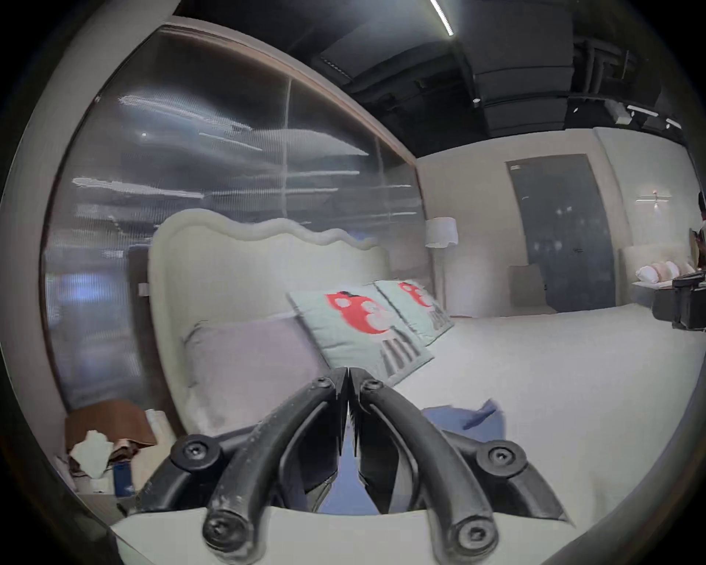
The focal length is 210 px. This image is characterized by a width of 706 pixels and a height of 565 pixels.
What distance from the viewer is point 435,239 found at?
7.127 feet

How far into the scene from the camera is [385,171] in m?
2.096

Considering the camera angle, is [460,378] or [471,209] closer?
[460,378]

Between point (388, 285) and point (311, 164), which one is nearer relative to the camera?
point (388, 285)

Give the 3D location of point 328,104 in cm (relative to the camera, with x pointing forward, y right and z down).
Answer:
(143.0, -22.6, -160.4)

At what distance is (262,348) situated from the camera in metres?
0.544

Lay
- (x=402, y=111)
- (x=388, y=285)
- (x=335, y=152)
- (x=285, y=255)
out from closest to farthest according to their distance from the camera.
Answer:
(x=285, y=255)
(x=388, y=285)
(x=335, y=152)
(x=402, y=111)

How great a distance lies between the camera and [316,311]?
0.626 metres

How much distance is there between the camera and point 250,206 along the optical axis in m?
0.854

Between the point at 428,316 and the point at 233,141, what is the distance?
1.339 meters

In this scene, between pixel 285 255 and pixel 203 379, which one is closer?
pixel 203 379

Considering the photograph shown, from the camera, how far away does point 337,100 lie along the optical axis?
1.520 m

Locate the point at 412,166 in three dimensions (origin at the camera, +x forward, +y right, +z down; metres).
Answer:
(2.915, 0.938, -1.831)

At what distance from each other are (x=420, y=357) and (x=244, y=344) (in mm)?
554

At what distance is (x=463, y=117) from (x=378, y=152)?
1937 millimetres

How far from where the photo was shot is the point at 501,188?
2.244 m

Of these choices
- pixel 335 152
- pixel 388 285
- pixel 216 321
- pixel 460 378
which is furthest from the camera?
pixel 335 152

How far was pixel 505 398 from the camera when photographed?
0.373 m

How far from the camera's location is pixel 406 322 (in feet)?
3.192

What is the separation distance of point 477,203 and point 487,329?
7.433ft

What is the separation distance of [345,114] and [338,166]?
30.53 inches

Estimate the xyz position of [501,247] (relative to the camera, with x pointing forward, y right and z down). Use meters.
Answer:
(2.321, 1.979, -0.470)

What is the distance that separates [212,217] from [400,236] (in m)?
1.824
